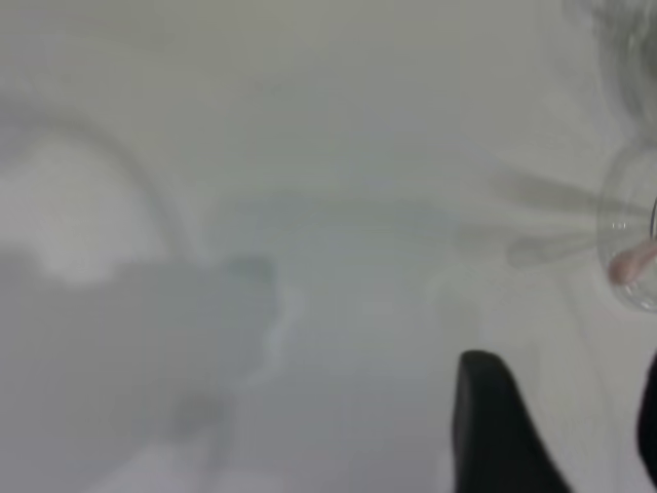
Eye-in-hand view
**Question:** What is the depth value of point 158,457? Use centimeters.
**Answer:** ~20.1 cm

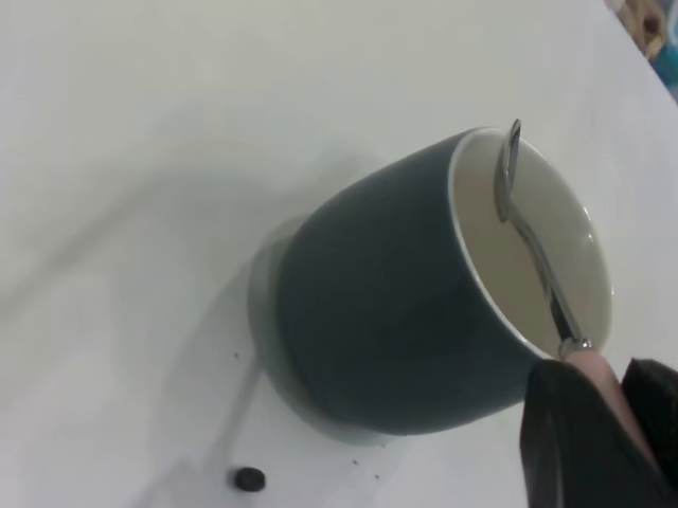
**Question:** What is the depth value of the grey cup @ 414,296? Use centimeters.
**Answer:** ~18.4 cm

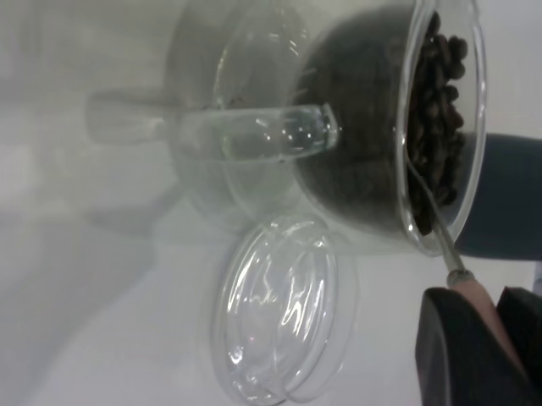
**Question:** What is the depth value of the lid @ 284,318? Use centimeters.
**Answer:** ~25.7 cm

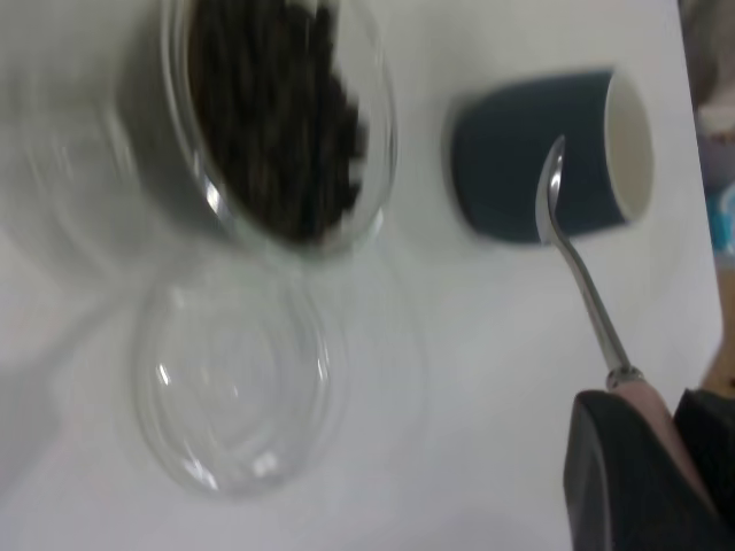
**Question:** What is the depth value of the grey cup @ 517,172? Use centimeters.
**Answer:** ~37.3 cm

